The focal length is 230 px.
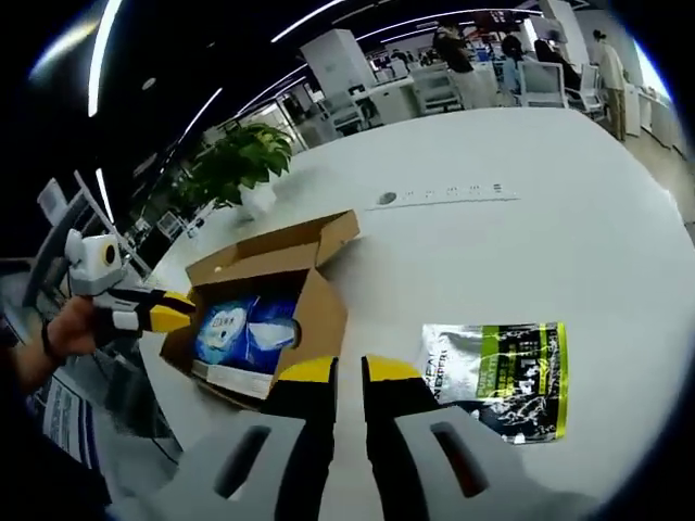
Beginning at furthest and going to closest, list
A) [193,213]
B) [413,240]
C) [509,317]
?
[193,213] > [413,240] > [509,317]

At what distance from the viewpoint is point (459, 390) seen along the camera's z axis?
166 millimetres

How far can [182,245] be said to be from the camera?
3.440 ft

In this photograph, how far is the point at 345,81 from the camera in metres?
3.911

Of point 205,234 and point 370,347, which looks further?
point 205,234

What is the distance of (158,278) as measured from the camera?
935 millimetres

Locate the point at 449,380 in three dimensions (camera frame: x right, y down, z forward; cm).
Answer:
(9.4, 11.7, 17.8)

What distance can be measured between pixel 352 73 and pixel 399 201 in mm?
5039

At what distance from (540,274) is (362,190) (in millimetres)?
396

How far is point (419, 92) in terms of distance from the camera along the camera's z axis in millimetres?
2189

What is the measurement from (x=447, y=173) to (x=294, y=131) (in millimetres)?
5181

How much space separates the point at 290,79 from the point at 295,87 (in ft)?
0.906

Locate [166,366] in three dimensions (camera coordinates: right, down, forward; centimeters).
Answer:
(-44.3, 26.8, 37.7)

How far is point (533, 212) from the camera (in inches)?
9.91

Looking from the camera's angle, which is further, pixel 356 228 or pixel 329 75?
pixel 329 75

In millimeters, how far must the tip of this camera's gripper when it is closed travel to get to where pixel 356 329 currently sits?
142

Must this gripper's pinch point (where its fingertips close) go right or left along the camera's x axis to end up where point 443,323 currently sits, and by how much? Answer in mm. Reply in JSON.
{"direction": "right", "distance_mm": 90}

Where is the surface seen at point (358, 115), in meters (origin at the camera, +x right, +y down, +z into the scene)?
(0.143, -1.953, 2.745)

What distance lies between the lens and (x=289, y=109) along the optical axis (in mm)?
4682

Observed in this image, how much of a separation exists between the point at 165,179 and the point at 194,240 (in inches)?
218.94

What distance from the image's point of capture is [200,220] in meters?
1.122

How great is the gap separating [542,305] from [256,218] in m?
0.736

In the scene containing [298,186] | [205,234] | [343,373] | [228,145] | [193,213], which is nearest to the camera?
[343,373]

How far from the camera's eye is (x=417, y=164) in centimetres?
48.1

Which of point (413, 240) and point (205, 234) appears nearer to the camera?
point (413, 240)

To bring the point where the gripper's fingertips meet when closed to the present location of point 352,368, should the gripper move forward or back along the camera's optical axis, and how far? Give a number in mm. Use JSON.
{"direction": "forward", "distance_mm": 104}

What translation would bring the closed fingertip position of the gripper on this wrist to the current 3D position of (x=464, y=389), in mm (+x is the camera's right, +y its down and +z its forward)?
(94, 66, 37)
